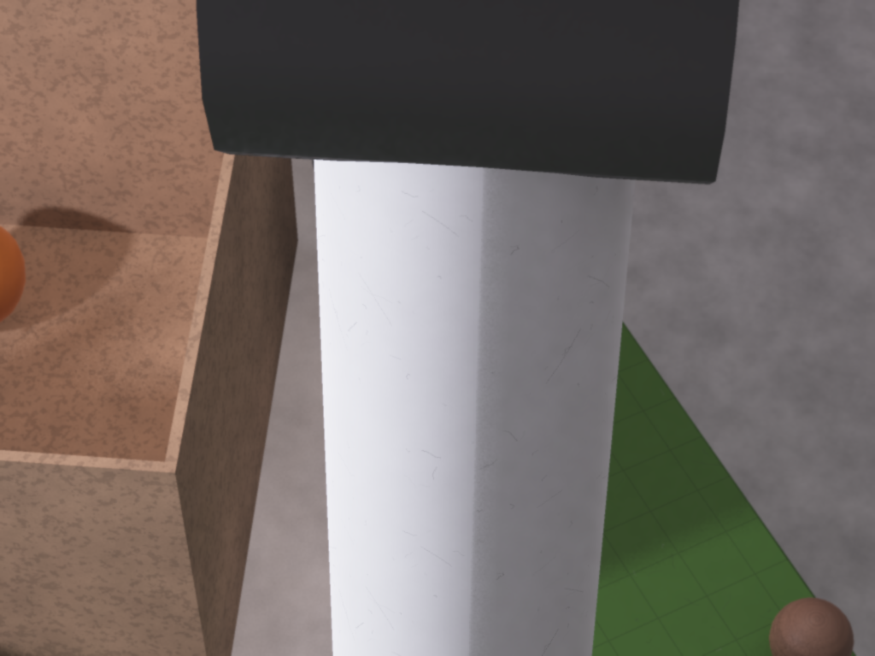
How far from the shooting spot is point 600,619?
1122mm

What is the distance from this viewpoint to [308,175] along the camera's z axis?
1.292m

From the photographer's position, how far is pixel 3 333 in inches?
48.09

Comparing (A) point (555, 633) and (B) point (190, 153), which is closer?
(A) point (555, 633)

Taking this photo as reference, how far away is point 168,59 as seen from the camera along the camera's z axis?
1.150m

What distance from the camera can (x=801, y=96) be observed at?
2346mm

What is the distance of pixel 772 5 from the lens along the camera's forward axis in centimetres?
242.6

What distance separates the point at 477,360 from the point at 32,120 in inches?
30.12

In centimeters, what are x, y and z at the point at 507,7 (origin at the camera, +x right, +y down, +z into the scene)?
(1.2, -5.6, 39.9)

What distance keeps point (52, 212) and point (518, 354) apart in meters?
0.817

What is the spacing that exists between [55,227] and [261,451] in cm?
19.6

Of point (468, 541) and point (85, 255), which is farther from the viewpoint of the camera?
point (85, 255)

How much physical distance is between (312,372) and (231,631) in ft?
0.540

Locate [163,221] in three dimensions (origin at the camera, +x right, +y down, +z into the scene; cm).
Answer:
(-15.0, -5.8, 125.3)

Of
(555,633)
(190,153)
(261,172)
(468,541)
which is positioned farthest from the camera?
(190,153)

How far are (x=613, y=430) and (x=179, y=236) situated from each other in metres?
0.266

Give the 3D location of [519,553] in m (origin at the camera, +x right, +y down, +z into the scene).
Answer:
(0.018, 0.051, 0.519)

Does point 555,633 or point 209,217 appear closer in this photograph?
point 555,633

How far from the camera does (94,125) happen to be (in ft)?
3.918

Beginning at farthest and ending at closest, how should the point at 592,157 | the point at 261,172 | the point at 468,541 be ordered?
the point at 261,172
the point at 468,541
the point at 592,157

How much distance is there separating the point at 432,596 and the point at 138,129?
70.3 centimetres

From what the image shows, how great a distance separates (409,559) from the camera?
521 mm

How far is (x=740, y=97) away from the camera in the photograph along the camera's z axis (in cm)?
234.6
